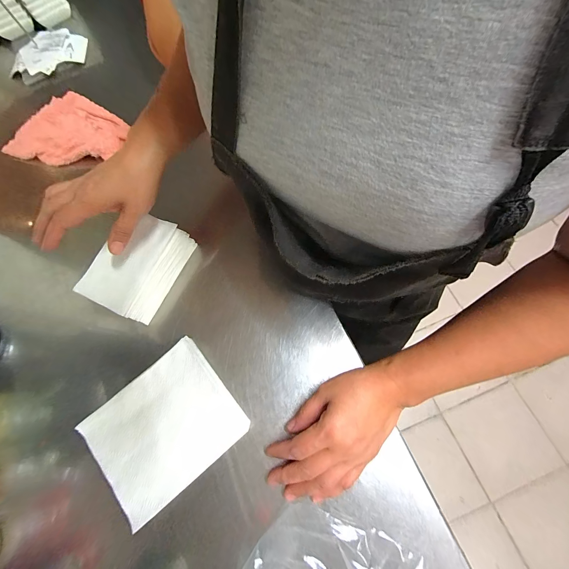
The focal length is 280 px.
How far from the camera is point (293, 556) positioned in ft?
0.911

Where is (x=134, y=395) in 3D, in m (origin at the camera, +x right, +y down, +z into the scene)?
(-0.176, 0.129, 0.324)

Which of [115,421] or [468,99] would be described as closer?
[468,99]

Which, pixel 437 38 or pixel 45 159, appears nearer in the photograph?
pixel 437 38

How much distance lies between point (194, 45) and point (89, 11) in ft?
2.516

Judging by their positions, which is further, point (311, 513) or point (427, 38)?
point (311, 513)

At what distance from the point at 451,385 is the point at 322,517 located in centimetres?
18.8

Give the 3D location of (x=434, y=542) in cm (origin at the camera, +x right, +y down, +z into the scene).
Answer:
(14.5, 25.0, 26.9)

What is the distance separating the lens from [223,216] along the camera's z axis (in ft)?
1.633

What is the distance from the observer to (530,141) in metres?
0.122

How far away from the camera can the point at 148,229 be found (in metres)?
0.363

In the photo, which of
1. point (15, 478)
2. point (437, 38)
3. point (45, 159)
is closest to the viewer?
point (437, 38)

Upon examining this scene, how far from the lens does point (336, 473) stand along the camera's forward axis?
10.52 inches

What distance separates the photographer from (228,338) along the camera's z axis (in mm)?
354

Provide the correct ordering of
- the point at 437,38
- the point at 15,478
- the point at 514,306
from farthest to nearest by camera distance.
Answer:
the point at 15,478 → the point at 514,306 → the point at 437,38

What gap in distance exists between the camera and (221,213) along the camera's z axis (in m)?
0.493

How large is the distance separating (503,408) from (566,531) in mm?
364

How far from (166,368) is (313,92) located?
1.030 feet

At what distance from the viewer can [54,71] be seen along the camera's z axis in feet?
1.831

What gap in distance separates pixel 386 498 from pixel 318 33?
38.9cm

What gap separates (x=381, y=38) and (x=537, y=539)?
4.507 feet

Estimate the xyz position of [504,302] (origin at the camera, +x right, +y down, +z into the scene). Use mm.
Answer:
(198, 16, 249)

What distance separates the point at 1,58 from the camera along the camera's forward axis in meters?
0.613
